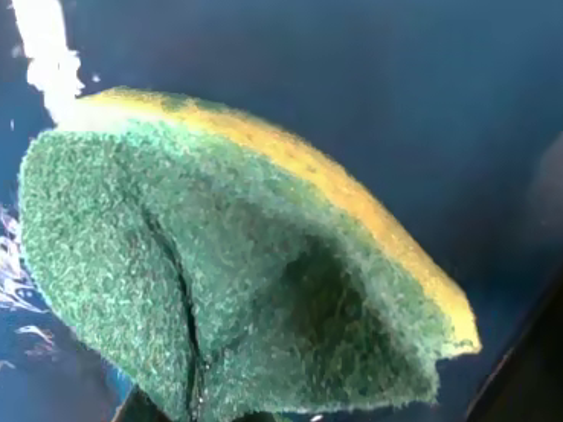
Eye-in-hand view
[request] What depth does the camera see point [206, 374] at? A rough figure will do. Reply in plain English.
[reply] Point [206, 374] has a depth from the camera of 8 centimeters.
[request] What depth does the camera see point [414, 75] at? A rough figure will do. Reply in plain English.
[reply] Point [414, 75] has a depth from the camera of 12 centimeters.
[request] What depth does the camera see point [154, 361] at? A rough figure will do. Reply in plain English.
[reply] Point [154, 361] has a depth from the camera of 8 centimeters.
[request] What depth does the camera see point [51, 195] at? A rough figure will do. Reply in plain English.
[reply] Point [51, 195] has a depth from the camera of 8 centimeters.
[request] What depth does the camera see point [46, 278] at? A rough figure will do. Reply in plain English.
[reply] Point [46, 278] has a depth from the camera of 8 centimeters.
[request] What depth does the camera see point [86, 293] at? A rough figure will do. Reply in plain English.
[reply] Point [86, 293] has a depth from the camera of 8 centimeters.
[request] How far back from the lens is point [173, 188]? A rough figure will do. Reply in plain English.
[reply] From the lens, point [173, 188] is about 8 centimeters away.
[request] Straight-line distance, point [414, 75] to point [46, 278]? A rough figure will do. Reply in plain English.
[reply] The vector from point [414, 75] to point [46, 278] has a length of 9 centimeters.
